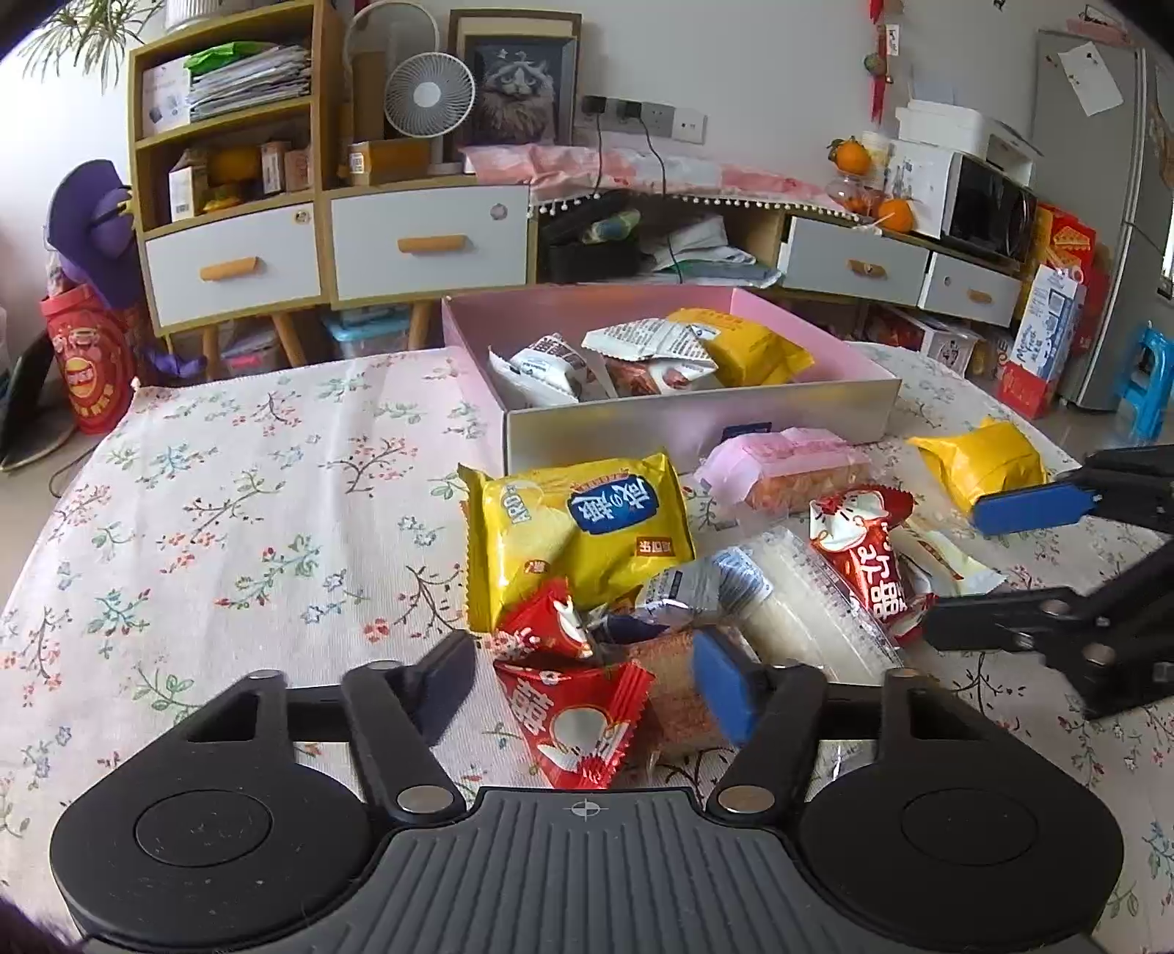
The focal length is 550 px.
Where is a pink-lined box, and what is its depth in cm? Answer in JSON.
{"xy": [845, 395], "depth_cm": 28.4}
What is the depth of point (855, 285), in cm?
111.5
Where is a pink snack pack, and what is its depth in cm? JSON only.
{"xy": [772, 472], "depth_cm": 23.1}
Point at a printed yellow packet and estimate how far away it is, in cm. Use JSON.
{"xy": [992, 459], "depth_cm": 24.6}
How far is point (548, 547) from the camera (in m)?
0.186
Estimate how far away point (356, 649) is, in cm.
18.0
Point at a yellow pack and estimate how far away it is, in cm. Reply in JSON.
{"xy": [605, 525], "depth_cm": 19.0}
